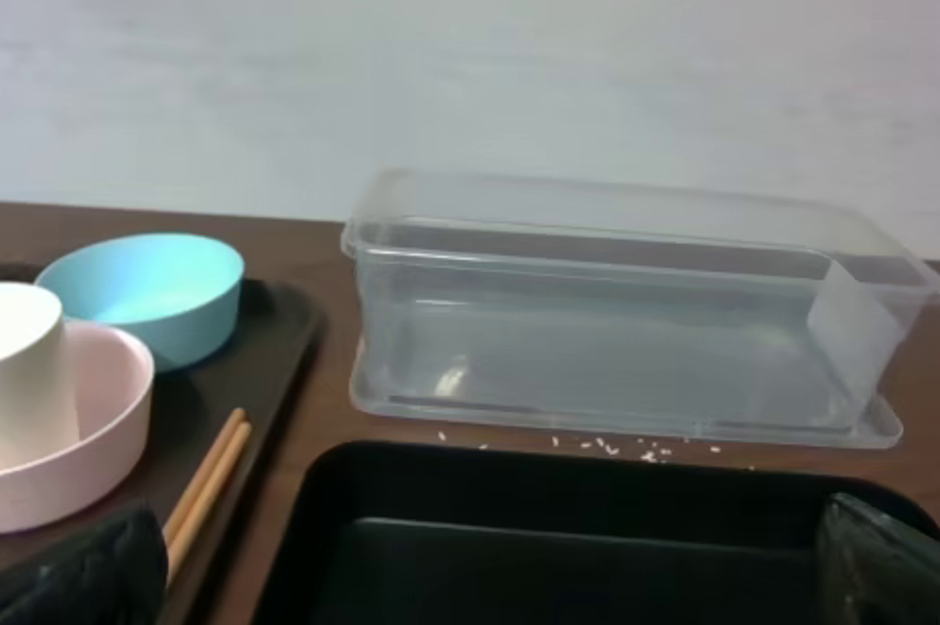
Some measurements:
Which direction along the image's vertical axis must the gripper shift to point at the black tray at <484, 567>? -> down
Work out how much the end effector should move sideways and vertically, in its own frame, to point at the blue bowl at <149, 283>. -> left 8.9 inches and down 3.7 inches
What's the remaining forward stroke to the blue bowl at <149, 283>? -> 13.6 inches
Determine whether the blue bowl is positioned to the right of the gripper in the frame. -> no
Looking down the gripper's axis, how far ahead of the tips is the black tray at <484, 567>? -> 5.8 inches
